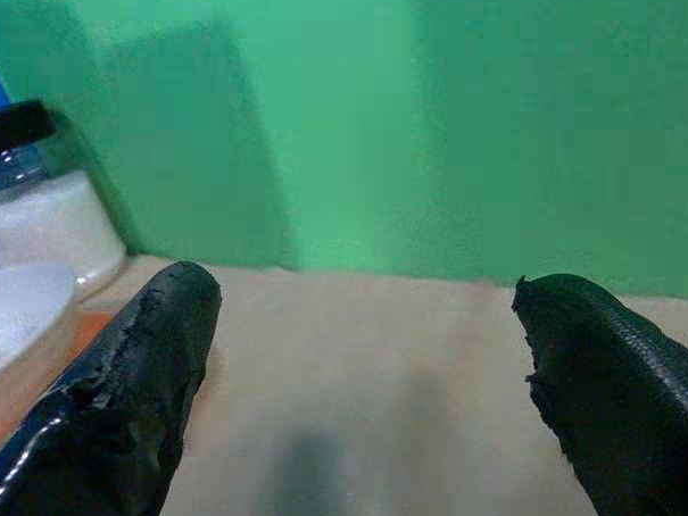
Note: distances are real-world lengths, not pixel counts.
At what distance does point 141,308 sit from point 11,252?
375mm

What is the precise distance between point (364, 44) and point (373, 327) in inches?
6.23

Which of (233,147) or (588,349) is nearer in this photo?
(588,349)

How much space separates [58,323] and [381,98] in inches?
8.22

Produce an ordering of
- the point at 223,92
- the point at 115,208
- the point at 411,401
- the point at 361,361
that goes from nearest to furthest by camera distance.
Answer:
the point at 411,401 < the point at 361,361 < the point at 223,92 < the point at 115,208

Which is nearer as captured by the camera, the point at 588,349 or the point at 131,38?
the point at 588,349

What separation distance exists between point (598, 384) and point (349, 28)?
8.87 inches

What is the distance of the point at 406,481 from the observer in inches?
7.17

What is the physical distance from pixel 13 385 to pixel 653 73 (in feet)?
1.035

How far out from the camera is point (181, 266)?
9.3cm

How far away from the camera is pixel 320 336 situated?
0.276 meters

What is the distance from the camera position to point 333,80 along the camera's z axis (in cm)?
26.3

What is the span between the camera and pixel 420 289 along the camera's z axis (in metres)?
0.294

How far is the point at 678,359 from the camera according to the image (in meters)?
0.065

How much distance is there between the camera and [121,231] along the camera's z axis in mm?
442

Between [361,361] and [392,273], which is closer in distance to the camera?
[361,361]

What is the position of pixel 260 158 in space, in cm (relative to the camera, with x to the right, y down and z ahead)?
(-5.8, -7.0, 31.9)

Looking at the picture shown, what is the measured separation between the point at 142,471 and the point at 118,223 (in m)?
0.422

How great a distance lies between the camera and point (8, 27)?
0.369m

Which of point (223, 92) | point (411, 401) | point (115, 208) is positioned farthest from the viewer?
point (115, 208)

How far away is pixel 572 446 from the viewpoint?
81mm

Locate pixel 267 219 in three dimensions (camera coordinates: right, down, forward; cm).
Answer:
(-5.8, -2.9, 34.6)

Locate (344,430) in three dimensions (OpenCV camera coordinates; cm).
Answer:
(0.0, 7.9, 21.1)
